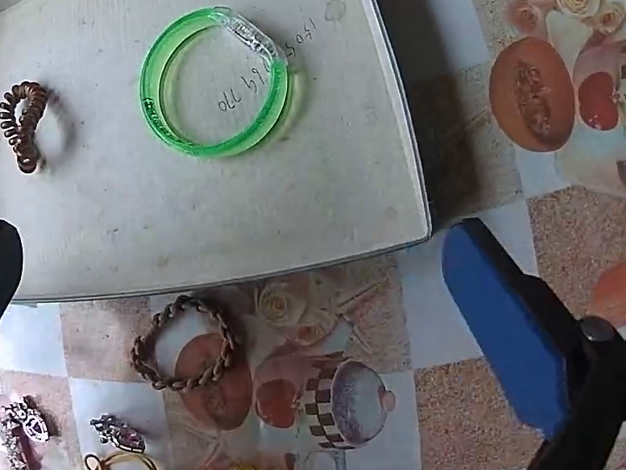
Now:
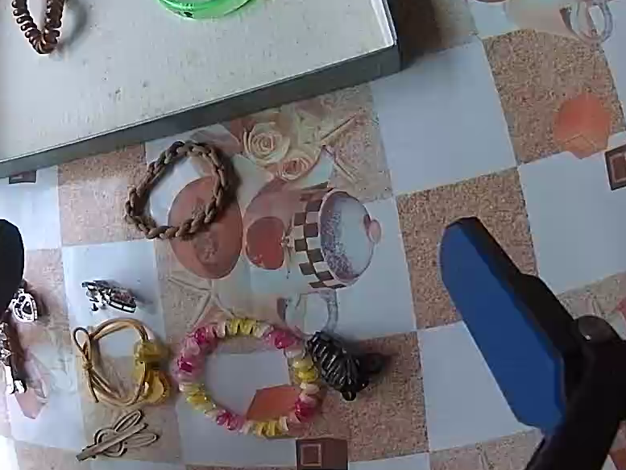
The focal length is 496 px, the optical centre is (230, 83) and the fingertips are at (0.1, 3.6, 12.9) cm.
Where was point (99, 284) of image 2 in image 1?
[107, 421]
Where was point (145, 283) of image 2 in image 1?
[153, 423]
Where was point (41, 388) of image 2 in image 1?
out of view
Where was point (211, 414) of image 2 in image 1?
out of view
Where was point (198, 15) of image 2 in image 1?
[202, 154]
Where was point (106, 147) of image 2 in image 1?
[106, 294]
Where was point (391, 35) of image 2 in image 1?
[424, 202]
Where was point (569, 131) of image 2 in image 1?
[606, 300]
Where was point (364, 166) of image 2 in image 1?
[383, 337]
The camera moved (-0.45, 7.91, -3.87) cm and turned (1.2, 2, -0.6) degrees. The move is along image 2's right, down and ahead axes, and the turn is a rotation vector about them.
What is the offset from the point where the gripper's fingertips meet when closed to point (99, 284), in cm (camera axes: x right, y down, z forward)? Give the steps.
In image 1: (107, 421)
Lens distortion: too large to triangulate
Estimated depth ≈ 25.2 cm
Right of the camera ≈ -7.3 cm
Down from the camera ≈ 11.2 cm
From the fingertips = (right, down, depth) - fingertips = (-7.3, 11.2, 25.2) - (0.1, 3.6, 12.9) = (-7.4, 7.6, 12.3) cm
If I closed now, would that point be between the fingertips? no
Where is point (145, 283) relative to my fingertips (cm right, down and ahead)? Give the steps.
In image 1: (153, 423)
Lens distortion: too large to triangulate
Estimated depth ≈ 25.2 cm
Right of the camera ≈ -4.6 cm
Down from the camera ≈ 10.9 cm
From the fingertips = (right, down, depth) - fingertips = (-4.6, 10.9, 25.2) - (0.1, 3.6, 12.9) = (-4.7, 7.3, 12.3) cm
If I closed now, would that point be between the fingertips? no
